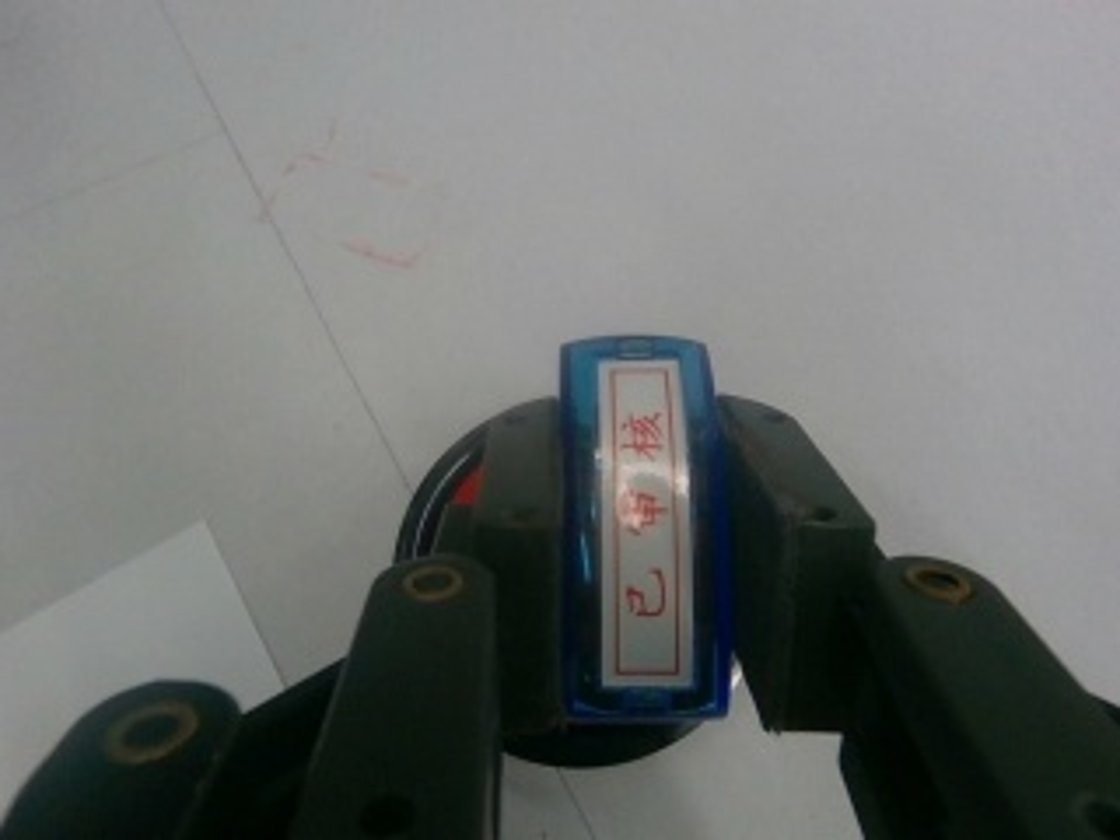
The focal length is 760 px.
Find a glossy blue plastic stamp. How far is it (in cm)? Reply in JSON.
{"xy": [645, 481], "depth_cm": 8.6}
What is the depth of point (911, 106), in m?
0.204
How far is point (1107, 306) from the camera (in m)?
0.180
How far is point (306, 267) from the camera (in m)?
0.182
